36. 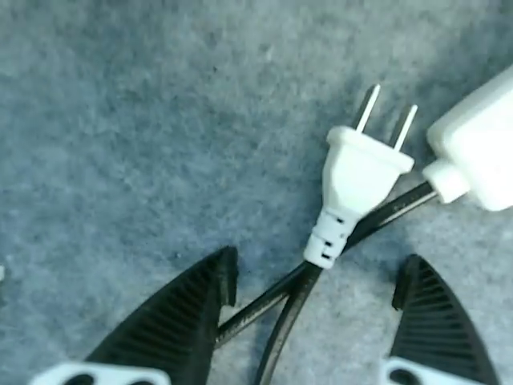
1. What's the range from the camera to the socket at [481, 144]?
9.8 centimeters
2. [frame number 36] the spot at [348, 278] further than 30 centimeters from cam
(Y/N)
N
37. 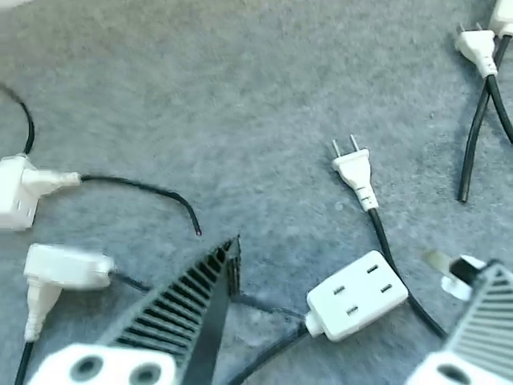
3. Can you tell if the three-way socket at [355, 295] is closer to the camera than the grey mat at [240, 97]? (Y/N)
Y
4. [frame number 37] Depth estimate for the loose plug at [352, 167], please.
26.1 centimeters
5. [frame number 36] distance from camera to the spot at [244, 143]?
11.5 centimeters
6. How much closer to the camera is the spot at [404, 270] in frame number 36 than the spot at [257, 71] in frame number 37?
23.8 centimeters
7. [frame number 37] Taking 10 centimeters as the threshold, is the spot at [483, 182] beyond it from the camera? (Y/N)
Y
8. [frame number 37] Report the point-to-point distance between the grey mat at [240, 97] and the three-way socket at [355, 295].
21.2 centimeters
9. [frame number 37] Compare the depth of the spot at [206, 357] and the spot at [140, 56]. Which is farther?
The spot at [140, 56]
